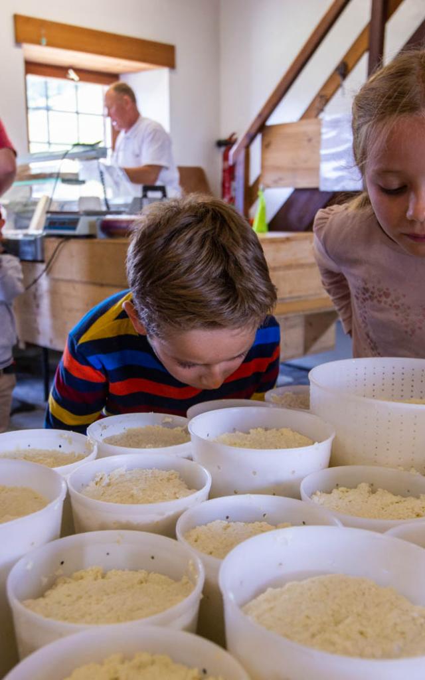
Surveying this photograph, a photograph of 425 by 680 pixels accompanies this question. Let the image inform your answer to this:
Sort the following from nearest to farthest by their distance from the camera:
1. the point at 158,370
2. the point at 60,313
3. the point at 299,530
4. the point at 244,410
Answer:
the point at 299,530
the point at 244,410
the point at 158,370
the point at 60,313

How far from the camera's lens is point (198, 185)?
6027 mm

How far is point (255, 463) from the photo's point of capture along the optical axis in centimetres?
74

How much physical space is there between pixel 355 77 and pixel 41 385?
3.58m

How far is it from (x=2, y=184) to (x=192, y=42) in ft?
13.0

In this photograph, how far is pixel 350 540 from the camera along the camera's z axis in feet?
1.90

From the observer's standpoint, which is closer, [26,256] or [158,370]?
[158,370]

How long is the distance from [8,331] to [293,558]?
212 centimetres

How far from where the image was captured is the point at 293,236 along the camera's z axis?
289 centimetres

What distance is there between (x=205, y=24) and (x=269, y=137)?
2026 millimetres

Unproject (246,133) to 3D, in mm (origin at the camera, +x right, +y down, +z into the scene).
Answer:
(254, -1536, 4352)

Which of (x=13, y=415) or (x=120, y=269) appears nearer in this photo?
(x=120, y=269)

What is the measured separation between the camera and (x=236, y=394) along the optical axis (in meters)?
1.32

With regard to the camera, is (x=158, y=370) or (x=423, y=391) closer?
(x=423, y=391)

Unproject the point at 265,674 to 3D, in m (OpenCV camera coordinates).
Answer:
(0.04, 0.25, 0.44)

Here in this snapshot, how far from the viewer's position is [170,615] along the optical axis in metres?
0.49

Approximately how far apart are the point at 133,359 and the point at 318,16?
493 centimetres

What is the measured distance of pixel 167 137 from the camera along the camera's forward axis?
4109mm

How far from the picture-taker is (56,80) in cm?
513

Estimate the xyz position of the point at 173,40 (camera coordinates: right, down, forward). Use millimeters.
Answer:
(-368, -2839, 5547)

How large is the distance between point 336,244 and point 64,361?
64 cm

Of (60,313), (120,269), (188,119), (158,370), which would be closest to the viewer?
(158,370)

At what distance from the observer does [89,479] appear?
752 mm
